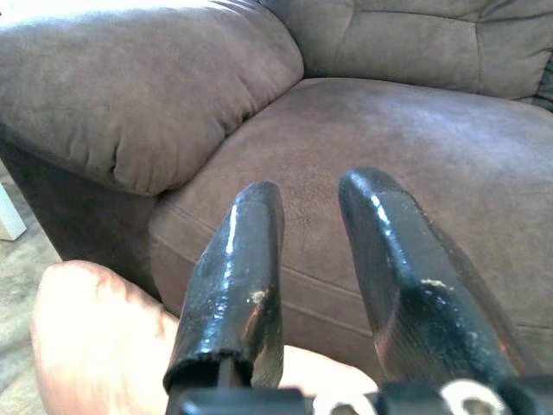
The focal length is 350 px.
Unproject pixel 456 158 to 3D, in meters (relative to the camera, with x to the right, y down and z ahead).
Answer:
(0.204, -0.046, 0.390)

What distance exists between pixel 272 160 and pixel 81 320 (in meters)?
0.280

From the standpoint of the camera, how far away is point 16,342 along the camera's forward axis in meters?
0.696

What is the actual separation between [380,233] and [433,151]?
37.6 cm

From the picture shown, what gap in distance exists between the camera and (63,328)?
0.378 meters

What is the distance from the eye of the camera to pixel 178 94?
367mm

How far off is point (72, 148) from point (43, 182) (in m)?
0.152

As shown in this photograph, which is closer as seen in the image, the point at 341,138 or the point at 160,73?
the point at 160,73

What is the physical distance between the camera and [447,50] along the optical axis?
25.32 inches

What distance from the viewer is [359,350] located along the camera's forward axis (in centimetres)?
34.9

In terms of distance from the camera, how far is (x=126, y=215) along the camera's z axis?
15.78 inches

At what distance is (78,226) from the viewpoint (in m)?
0.454

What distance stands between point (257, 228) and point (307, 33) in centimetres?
71.2

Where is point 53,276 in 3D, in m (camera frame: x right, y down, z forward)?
(-0.268, 0.092, 0.408)

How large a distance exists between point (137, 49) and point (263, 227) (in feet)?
1.198

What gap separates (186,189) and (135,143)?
8.0 cm

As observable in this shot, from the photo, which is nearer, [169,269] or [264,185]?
[264,185]

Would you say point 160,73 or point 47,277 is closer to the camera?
point 160,73

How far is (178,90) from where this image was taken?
0.369 metres

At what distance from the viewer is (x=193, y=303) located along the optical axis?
0.061 metres

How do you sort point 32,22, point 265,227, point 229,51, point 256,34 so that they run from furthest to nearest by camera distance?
point 256,34 → point 229,51 → point 32,22 → point 265,227

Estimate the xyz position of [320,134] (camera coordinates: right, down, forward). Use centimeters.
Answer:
(5.5, -8.2, 43.7)

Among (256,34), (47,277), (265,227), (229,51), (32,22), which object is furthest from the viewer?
(256,34)
